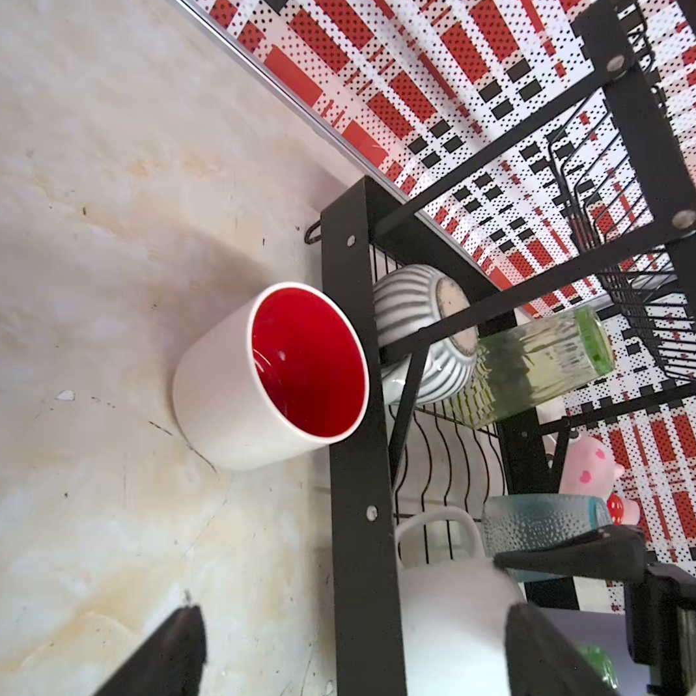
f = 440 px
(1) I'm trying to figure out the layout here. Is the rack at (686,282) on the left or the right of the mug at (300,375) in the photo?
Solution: right
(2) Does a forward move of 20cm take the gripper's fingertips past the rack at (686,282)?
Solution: Yes
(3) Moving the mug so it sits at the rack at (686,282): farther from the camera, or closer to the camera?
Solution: closer
